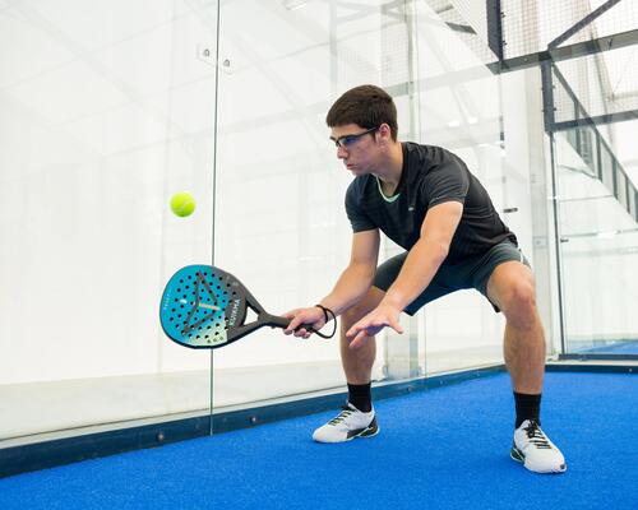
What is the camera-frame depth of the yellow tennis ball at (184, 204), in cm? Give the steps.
Edges: (169, 204), (196, 204)
True size across the line of sight ≈ 8.6 cm
Apparent size = 196 - 169 = 27 px
Focal length ≈ 630 px
Distance from the camera = focal length * true size / apparent size = 630 * 8.6 / 27 = 200.7 cm
